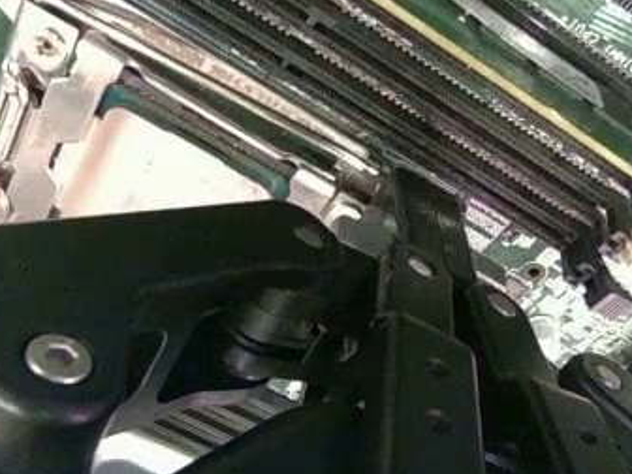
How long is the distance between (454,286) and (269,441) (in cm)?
5.6

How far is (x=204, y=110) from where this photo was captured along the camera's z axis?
15.5 cm

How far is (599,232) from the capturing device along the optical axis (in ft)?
0.497

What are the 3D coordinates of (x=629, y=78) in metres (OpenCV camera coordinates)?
(0.060, -0.030, 0.139)

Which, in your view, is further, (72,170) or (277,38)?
(72,170)

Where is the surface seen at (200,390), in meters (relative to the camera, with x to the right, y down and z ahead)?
(-0.016, 0.022, 0.107)

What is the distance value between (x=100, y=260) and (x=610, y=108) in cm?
8.8

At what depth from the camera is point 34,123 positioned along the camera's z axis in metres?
0.161

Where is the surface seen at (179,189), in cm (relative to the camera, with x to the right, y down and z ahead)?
(-2.9, -1.0, 16.4)

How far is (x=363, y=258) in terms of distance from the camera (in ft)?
0.404

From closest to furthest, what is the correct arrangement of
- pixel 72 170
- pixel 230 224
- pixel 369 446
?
pixel 369 446, pixel 230 224, pixel 72 170

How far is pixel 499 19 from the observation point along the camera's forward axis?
12.3 centimetres

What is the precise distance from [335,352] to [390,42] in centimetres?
6.1

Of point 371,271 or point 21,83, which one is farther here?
point 21,83

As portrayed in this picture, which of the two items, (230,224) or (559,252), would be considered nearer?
(230,224)

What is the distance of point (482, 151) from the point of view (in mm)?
151

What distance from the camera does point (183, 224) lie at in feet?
0.336

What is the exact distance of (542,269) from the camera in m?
0.171

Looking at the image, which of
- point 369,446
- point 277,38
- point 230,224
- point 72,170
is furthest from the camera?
point 72,170

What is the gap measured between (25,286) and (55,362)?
1.1 centimetres

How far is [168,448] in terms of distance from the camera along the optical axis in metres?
0.231

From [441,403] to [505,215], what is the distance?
0.080 meters

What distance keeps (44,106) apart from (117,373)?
0.098 m
